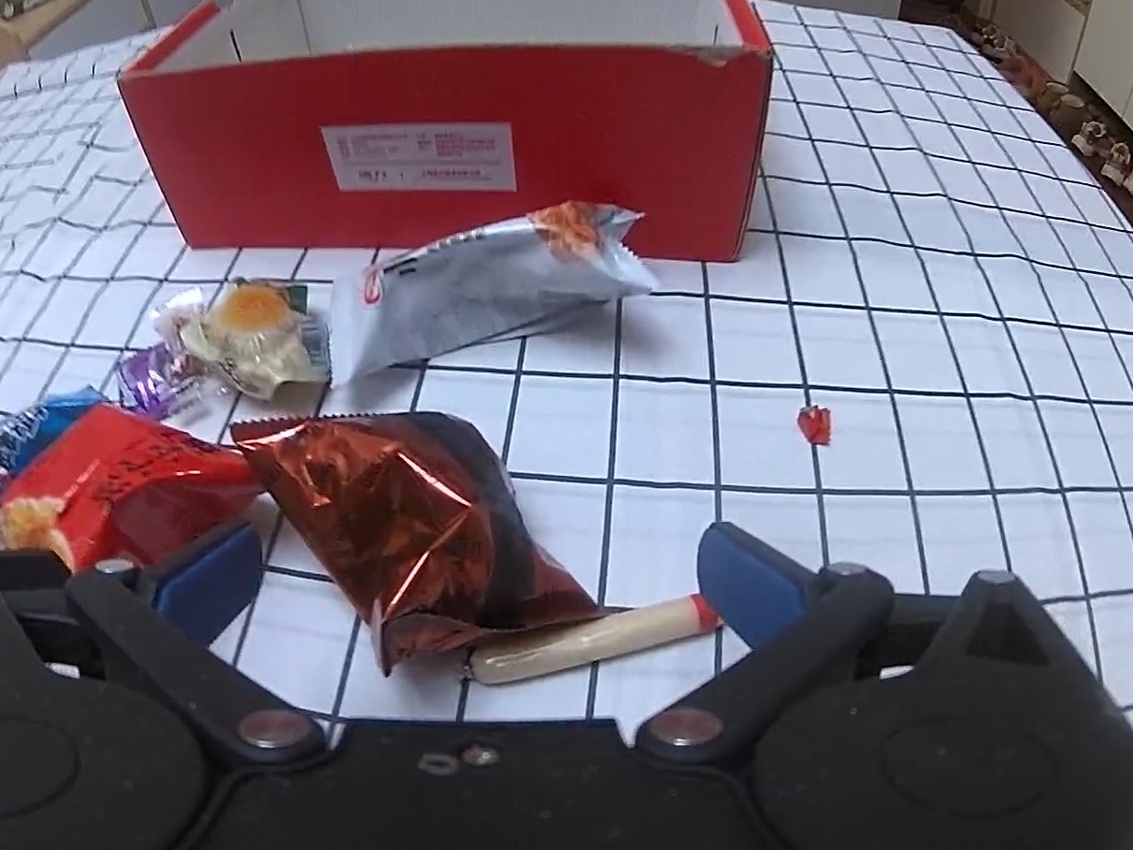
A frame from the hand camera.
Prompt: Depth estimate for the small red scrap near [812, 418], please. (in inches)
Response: Somewhere near 9.2 in.

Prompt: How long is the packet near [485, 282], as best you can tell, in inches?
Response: Around 4.6 in long.

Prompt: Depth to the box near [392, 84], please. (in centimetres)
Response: The depth is 24.8 cm.

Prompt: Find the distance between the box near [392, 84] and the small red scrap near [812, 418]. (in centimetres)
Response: Straight line: 20.0 cm.

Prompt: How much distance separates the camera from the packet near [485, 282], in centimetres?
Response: It's roughly 25.8 cm from the lens.

